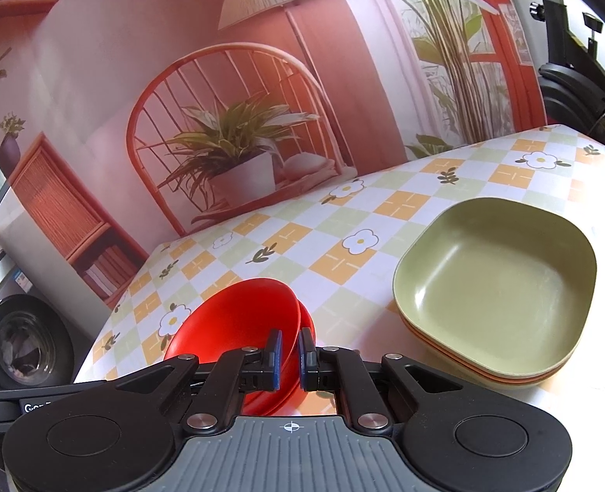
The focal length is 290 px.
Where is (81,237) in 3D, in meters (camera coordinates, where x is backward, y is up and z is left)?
(-0.585, 0.033, 0.561)

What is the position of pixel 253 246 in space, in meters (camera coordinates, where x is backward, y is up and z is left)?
(-0.418, -0.001, 0.071)

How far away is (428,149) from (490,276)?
0.427 meters

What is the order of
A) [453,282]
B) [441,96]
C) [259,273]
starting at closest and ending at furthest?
[453,282] < [259,273] < [441,96]

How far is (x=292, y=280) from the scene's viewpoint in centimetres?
32.2

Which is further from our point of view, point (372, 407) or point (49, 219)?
point (49, 219)

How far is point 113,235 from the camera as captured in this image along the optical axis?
0.612 metres

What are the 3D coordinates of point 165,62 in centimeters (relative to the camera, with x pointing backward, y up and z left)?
(-40.7, 33.9, 24.0)

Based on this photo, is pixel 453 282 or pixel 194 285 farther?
pixel 194 285

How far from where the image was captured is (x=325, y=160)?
57.7 cm

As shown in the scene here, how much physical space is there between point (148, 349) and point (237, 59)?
0.489 metres

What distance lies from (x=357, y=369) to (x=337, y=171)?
1.782 ft

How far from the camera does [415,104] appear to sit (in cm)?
49.9

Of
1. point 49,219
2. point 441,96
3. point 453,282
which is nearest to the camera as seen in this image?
point 453,282

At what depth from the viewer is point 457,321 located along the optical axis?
0.622ft

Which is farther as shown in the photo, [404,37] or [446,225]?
[404,37]

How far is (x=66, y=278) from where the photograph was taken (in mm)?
984

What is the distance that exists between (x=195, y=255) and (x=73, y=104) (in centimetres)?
42.6

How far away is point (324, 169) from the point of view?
586mm

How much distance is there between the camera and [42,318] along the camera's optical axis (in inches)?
34.48

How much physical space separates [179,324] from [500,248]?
1.212 feet

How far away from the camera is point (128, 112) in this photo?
448 millimetres

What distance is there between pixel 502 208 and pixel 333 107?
0.398 m
